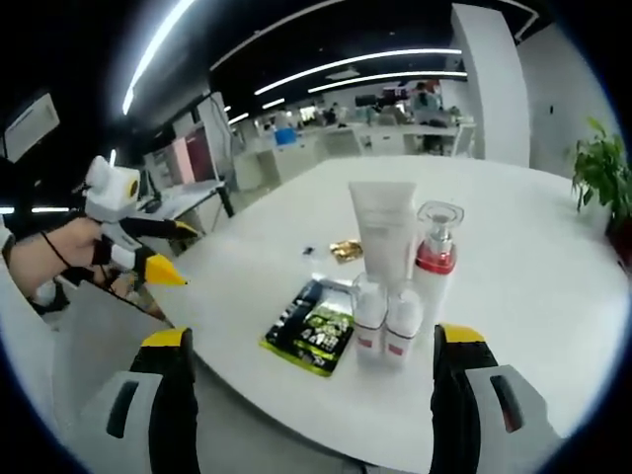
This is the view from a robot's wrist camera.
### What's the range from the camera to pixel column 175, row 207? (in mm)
618 millimetres

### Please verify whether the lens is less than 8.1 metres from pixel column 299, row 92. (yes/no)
Yes

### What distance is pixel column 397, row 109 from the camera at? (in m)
3.223 metres

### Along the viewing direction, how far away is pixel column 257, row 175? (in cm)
360.0 centimetres

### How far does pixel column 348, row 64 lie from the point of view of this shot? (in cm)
329.6 centimetres

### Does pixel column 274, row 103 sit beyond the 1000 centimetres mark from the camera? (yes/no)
No

